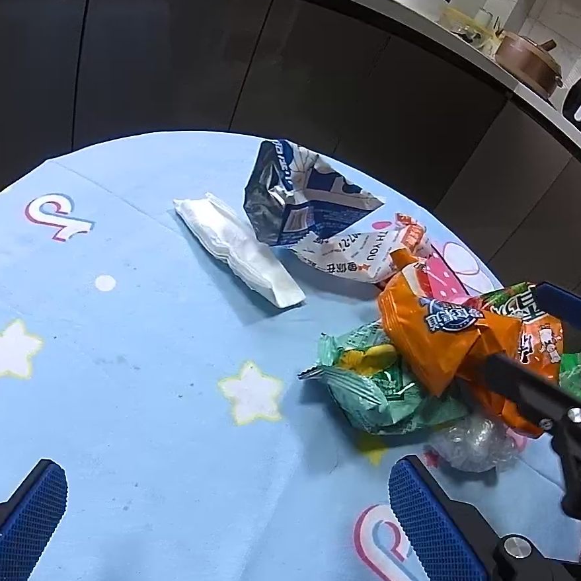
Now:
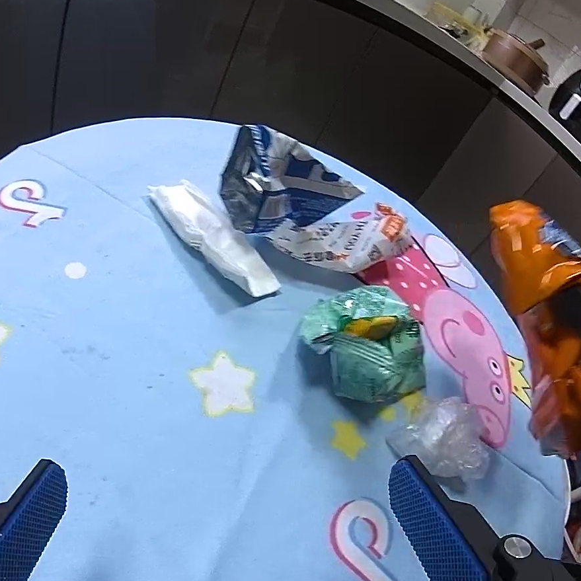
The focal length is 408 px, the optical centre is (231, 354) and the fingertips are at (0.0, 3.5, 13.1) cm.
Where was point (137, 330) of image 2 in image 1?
[167, 342]
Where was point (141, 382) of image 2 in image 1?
[171, 392]
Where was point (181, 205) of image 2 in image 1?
[206, 219]
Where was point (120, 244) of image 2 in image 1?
[147, 257]
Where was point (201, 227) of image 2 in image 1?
[227, 240]
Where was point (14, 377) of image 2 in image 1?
[45, 387]
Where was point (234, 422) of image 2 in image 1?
[262, 429]
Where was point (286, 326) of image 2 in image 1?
[311, 336]
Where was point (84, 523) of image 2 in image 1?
[114, 527]
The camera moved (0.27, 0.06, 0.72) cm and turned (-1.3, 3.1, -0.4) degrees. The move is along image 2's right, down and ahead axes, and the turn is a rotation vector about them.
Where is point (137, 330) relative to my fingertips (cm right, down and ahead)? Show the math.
In image 1: (167, 342)
Lens distortion: small
Corrected for the turn = (167, 342) rotated by (1.3, -3.1, 0.4) degrees = (144, 332)
Parallax in x = 144 - 137 = 7 px, too small to triangulate
Estimated depth ≈ 22.0 cm
Right of the camera = (x - centre x) · depth / focal length = (137 - 231) · 22.0 / 408 = -5.1 cm
Down from the camera = (y - centre y) · depth / focal length = (330 - 354) · 22.0 / 408 = -1.3 cm
From the fingertips = (right, down, depth) - fingertips = (-5.1, -1.3, 22.0) - (0.0, 3.5, 13.1) = (-5.1, -4.8, 8.9) cm
Between the fingers? no
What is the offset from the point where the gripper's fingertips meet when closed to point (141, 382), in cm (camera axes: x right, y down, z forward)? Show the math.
In image 1: (171, 392)
Lens distortion: small
Corrected for the turn = (171, 392) rotated by (1.3, -3.1, 0.4) degrees = (148, 382)
Parallax in x = 148 - 141 = 7 px, too small to triangulate
Estimated depth ≈ 20.4 cm
Right of the camera = (x - centre x) · depth / focal length = (141 - 231) · 20.4 / 408 = -4.5 cm
Down from the camera = (y - centre y) · depth / focal length = (382 - 354) · 20.4 / 408 = 1.4 cm
From the fingertips = (right, down, depth) - fingertips = (-4.5, 1.4, 20.4) - (0.0, 3.5, 13.1) = (-4.5, -2.1, 7.3) cm
Between the fingers? no
